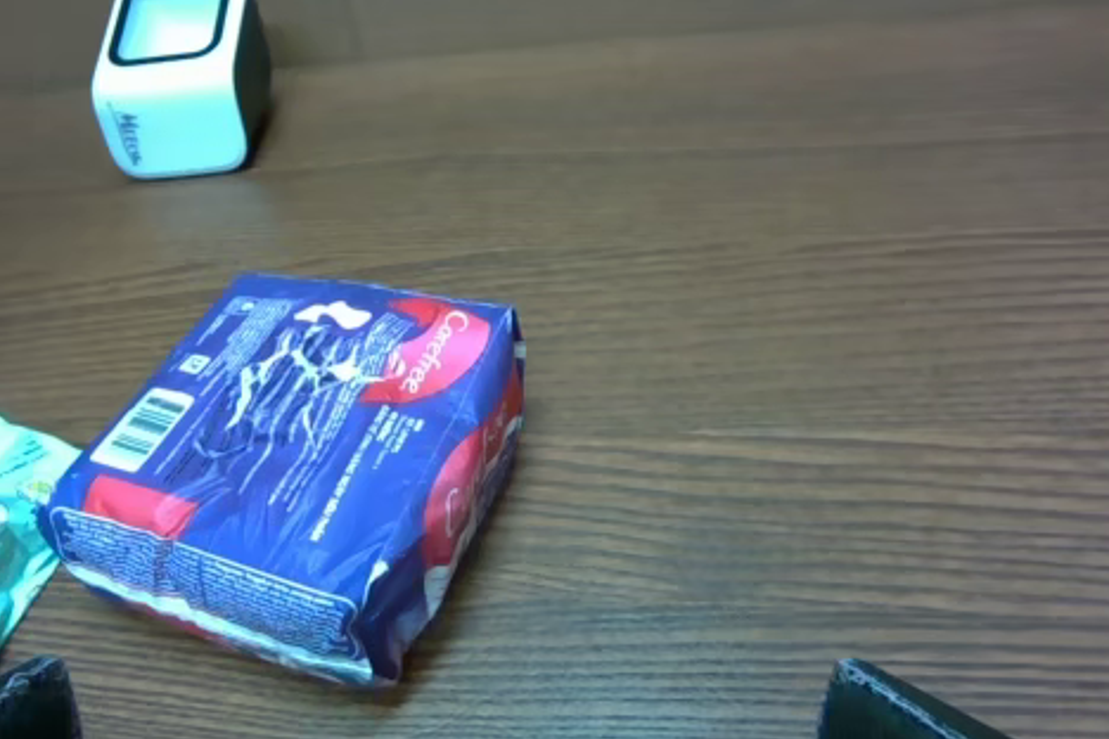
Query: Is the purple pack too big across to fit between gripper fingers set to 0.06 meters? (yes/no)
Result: Yes.
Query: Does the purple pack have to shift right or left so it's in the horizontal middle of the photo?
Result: right
